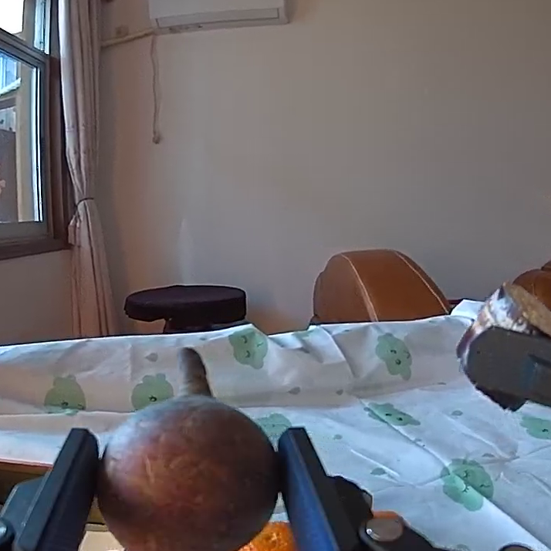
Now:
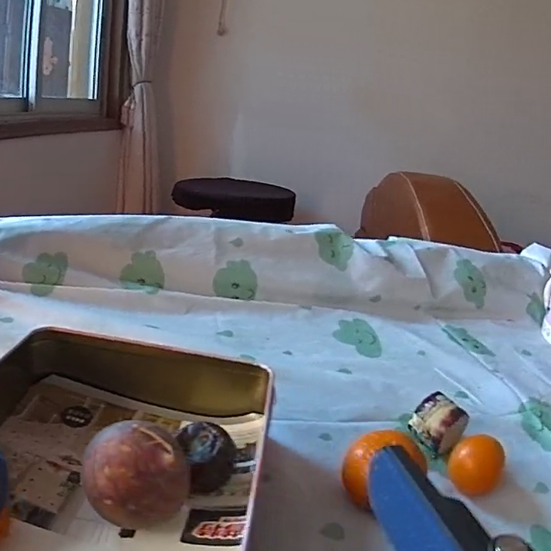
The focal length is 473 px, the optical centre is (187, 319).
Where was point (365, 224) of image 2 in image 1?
[316, 310]
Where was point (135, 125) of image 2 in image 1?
[82, 243]
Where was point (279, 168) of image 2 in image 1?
[227, 268]
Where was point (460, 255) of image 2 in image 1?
[381, 331]
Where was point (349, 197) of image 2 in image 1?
[299, 286]
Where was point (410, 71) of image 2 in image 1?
[341, 150]
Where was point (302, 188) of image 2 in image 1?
[252, 285]
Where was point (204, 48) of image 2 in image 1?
[142, 158]
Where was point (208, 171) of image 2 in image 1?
[159, 280]
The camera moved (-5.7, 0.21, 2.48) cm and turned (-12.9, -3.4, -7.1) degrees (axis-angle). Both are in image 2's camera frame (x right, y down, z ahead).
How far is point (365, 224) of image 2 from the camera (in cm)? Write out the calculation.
In image 1: (316, 310)
Lens distortion: too large to triangulate
Estimated depth ≈ 207.8 cm
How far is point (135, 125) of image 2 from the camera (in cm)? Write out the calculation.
In image 1: (82, 243)
Lens distortion: too large to triangulate
Estimated depth ≈ 226.8 cm
